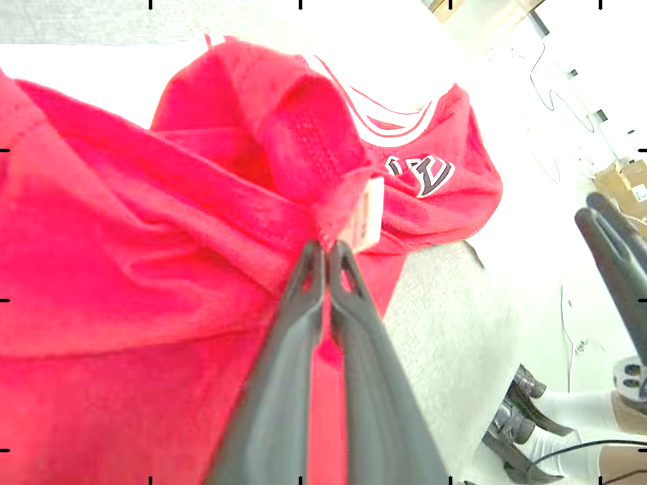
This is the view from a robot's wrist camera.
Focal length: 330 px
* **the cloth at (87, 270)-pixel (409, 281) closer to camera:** The cloth at (87, 270).
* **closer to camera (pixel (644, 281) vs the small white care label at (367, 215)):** The small white care label at (367, 215).
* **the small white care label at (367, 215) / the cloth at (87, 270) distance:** 10.3 centimetres.
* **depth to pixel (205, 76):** 12.7 centimetres.
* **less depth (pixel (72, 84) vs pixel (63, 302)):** Pixel (63, 302).
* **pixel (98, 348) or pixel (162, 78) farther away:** Pixel (162, 78).
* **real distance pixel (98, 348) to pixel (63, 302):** 2.0 centimetres.
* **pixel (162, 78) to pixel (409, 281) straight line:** 19.5 centimetres.
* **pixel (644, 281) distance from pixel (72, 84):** 28.2 centimetres.
